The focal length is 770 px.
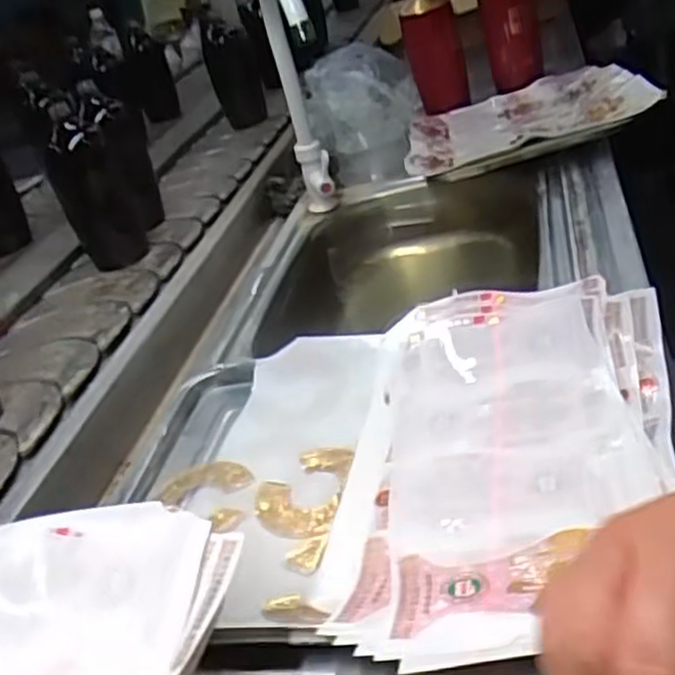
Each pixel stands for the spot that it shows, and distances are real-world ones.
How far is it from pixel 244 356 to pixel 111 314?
20.2 cm

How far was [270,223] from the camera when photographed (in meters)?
1.14

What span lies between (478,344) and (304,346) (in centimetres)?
16.0

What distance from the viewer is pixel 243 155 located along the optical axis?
1.28 m

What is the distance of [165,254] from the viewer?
1.00 metres

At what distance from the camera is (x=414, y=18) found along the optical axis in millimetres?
1188

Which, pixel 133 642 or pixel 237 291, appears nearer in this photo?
pixel 133 642

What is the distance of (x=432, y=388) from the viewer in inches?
23.71

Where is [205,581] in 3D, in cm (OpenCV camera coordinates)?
(-7.0, 13.0, 40.9)

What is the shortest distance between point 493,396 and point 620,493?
5.27 inches

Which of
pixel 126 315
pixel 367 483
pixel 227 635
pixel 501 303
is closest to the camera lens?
pixel 227 635

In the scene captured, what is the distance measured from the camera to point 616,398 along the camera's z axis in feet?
1.70

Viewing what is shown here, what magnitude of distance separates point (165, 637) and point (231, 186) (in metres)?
0.87

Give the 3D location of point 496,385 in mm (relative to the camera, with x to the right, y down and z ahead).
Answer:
(119, 36, 573)

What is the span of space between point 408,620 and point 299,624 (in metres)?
0.07

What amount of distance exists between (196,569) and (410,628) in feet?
0.39

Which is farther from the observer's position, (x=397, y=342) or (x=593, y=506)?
(x=397, y=342)

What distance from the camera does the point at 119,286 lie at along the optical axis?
94.6 cm

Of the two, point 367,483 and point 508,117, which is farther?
point 508,117

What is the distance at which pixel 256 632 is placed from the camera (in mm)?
441

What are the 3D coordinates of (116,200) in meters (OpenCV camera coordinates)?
(-0.288, -0.179, 1.004)

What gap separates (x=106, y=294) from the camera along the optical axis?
944 millimetres

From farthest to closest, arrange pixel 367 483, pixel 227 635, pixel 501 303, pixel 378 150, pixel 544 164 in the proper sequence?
pixel 378 150, pixel 544 164, pixel 501 303, pixel 367 483, pixel 227 635
